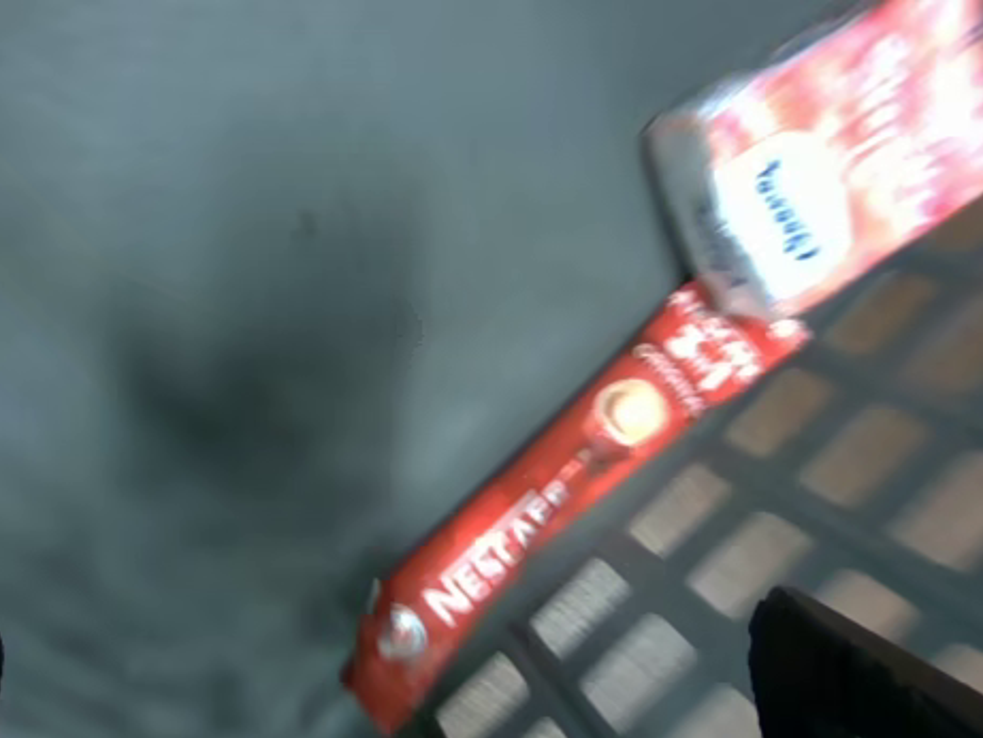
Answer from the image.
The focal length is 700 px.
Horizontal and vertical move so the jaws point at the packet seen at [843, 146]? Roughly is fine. 10 centimetres right and 5 centimetres up.
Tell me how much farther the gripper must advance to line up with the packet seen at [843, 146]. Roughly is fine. Looks like 9 centimetres.
